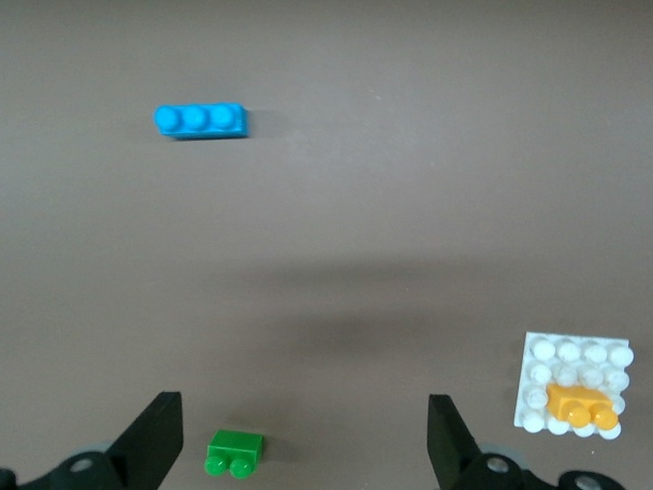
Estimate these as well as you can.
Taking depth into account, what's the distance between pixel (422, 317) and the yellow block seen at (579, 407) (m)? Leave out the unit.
0.206

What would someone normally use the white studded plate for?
It's normally used as a base for attaching toy building bricks.

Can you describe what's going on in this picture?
A few colorful toy building bricks are spread out on a plain grayish-brown surface. A blue one is toward the top left, a green one is near the bottom, and an orange-yellow one sits on a white studded plate at the lower right. Two black gripper fingers reach in from the bottom edge.

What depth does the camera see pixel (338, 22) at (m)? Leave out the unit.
0.486

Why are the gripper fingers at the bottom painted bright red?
They aren't red; the gripper fingers are black.

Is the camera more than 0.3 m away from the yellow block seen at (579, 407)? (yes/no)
yes

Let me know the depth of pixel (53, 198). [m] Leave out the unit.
0.532

